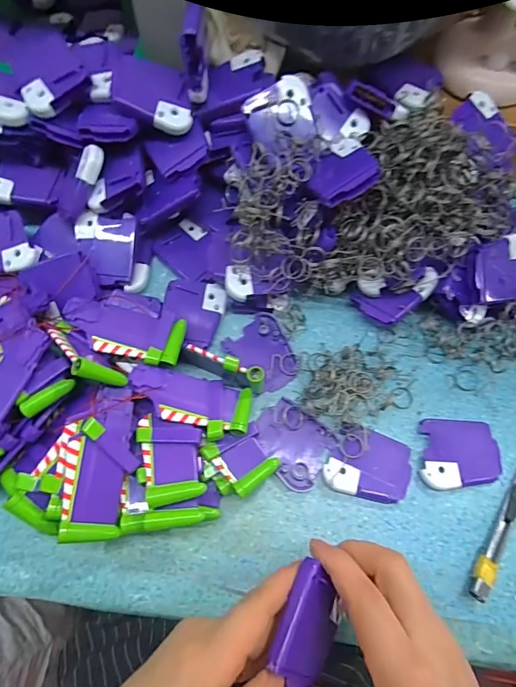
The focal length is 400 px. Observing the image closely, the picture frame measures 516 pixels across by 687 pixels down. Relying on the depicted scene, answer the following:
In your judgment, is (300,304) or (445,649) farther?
(300,304)

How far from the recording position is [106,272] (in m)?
0.34

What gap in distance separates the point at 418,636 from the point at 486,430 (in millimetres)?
175

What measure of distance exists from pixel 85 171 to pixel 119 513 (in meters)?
0.26

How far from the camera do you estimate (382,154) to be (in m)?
0.31

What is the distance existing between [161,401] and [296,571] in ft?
0.45

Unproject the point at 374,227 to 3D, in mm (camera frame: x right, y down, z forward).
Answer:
(87, -86, 299)

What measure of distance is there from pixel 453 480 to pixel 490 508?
3.5cm

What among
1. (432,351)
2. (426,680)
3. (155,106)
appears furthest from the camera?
(432,351)

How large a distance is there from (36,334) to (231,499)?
187mm

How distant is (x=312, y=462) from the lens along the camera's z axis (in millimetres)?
310

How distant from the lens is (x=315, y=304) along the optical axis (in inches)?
14.12

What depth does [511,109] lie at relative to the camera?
1.224 ft

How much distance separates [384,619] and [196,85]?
0.36 meters

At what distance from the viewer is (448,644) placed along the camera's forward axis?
201 mm

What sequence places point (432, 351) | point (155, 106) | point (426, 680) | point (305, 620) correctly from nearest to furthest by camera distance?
1. point (426, 680)
2. point (305, 620)
3. point (155, 106)
4. point (432, 351)

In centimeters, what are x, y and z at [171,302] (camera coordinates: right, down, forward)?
(-7.2, -3.4, 34.0)

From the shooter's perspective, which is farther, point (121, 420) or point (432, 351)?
point (432, 351)

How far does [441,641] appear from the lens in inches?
7.90

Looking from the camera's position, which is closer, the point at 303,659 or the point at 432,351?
the point at 303,659

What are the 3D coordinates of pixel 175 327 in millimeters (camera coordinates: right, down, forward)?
(-63, -12, 307)

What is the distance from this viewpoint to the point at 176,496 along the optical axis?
0.26 m

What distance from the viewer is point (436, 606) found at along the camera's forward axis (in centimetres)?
28.1
